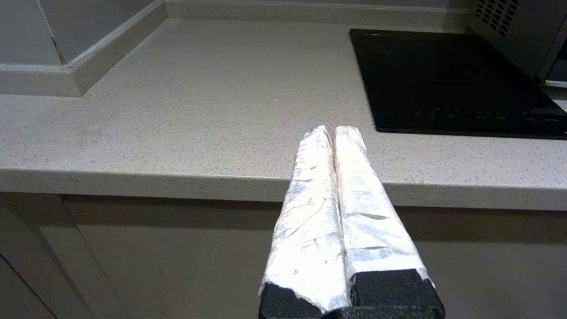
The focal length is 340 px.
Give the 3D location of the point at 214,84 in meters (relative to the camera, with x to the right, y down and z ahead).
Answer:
(-0.122, -0.133, 0.605)

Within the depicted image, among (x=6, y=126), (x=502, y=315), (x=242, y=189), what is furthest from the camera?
(x=502, y=315)

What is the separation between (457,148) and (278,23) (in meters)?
0.601

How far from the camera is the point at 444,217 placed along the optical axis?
0.485 meters

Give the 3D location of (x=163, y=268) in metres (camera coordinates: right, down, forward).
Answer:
(-0.209, 0.191, 0.600)

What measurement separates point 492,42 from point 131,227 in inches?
31.30

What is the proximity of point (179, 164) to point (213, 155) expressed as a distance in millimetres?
45

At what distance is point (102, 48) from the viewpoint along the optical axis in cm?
62.2

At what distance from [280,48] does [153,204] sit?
17.25 inches

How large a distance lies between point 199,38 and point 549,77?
27.47 inches

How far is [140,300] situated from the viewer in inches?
26.77

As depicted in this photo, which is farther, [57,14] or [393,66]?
[393,66]

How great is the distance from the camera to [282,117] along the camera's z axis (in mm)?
522

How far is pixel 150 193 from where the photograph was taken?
44.5cm

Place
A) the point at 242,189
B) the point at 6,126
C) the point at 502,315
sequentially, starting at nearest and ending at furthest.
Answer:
the point at 242,189
the point at 6,126
the point at 502,315

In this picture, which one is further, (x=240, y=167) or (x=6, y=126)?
(x=6, y=126)

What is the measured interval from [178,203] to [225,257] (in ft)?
0.442

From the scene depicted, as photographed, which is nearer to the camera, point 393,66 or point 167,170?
point 167,170

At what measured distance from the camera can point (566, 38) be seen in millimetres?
504

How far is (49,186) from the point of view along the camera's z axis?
1.505 feet

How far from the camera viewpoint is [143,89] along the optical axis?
59.3 centimetres

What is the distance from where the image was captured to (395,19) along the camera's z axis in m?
0.865

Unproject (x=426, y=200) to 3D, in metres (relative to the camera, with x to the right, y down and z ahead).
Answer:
(0.182, 0.052, 0.423)
